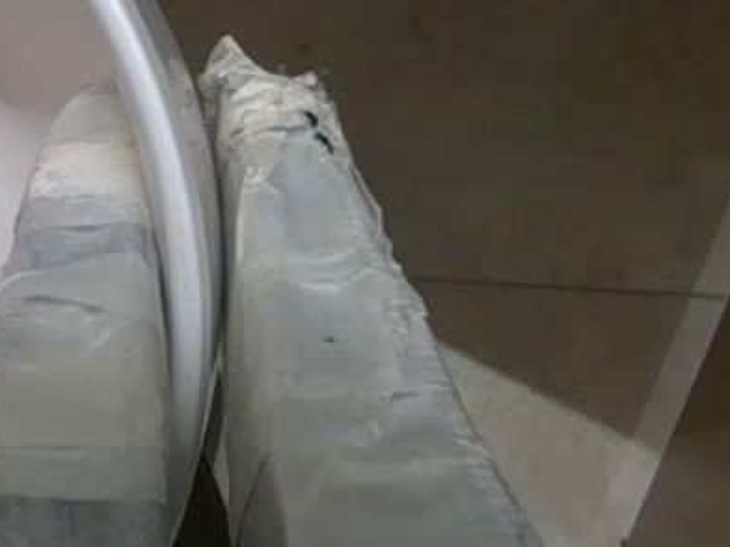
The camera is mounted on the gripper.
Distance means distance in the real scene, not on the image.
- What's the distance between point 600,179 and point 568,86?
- About 6.9 centimeters.
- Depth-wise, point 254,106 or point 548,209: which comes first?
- Point 254,106 is nearer.
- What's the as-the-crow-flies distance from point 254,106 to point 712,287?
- My estimate is 81.6 centimeters.
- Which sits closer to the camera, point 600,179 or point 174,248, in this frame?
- Should be point 174,248.
